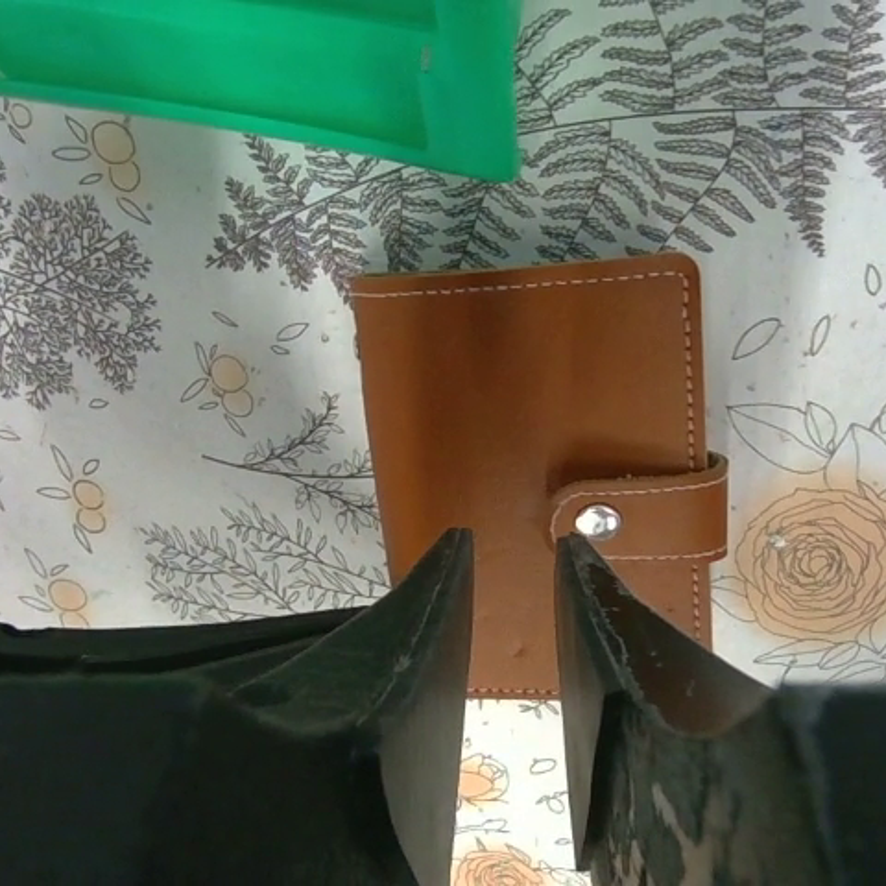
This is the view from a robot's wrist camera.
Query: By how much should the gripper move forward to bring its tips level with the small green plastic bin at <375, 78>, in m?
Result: Something like 0.051m.
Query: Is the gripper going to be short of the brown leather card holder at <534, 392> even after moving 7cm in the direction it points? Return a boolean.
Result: false
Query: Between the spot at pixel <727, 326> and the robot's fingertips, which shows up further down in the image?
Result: In the image, the robot's fingertips appear further down.
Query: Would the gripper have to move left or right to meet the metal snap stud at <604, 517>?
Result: Confirmed: right.
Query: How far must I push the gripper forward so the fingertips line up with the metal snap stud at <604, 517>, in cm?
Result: Estimated 1.7cm.
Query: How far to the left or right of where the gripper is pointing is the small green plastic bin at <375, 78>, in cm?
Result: I'd say 2.3cm to the left.
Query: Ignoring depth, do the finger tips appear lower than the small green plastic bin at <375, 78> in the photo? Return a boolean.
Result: True.
